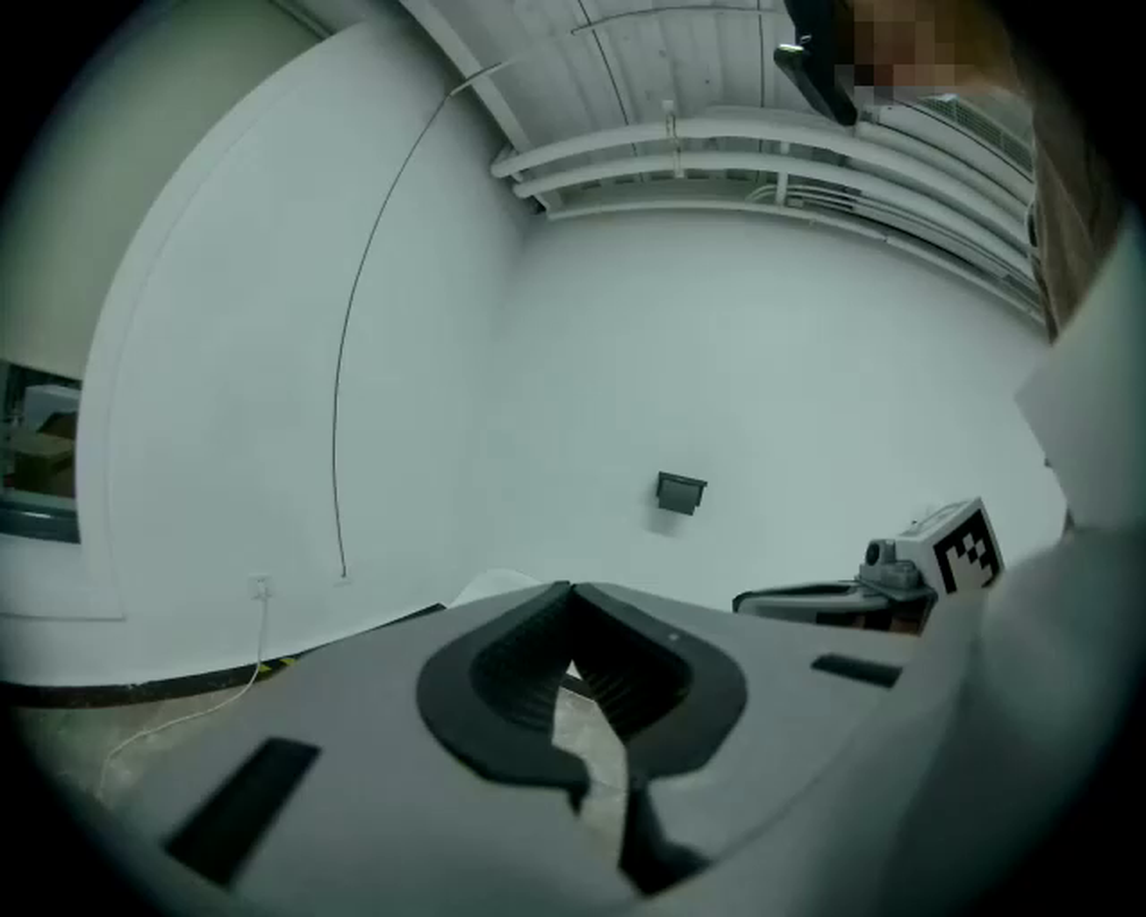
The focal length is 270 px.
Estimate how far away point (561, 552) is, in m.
1.192
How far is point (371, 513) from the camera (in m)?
0.984
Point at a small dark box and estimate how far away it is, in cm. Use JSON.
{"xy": [681, 495], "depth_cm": 94.4}
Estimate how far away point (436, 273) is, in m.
1.050
